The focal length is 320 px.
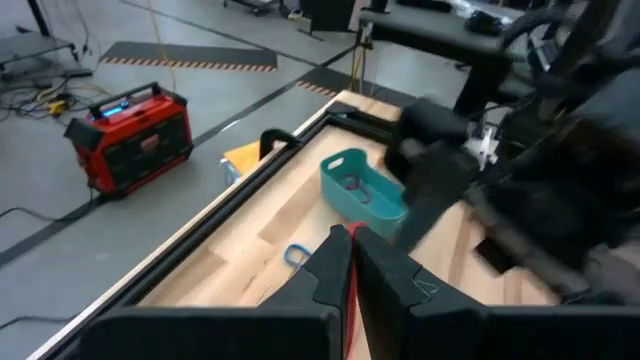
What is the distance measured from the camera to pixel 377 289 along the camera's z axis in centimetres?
7.4

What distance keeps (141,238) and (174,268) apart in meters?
1.194

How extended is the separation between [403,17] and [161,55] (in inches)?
106.23

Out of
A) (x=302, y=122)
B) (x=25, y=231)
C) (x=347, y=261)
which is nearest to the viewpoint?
(x=347, y=261)

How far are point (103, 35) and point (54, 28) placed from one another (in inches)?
14.37

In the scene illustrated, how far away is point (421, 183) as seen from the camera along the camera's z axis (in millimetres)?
192

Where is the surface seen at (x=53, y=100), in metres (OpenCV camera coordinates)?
(-1.826, -0.561, 2.172)

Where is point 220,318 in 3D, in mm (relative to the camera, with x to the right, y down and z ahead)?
(-11, 15, 35)

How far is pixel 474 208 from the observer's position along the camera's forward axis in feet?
0.617

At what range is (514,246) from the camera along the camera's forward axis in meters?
0.177

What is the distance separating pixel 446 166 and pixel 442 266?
0.326 m

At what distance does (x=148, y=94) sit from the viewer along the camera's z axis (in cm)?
158.9

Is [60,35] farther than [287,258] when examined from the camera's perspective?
Yes

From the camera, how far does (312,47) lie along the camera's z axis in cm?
353.8

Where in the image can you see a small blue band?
(296, 254)

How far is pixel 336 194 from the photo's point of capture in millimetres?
491

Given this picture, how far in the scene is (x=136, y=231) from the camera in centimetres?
144.5

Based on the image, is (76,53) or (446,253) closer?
(446,253)
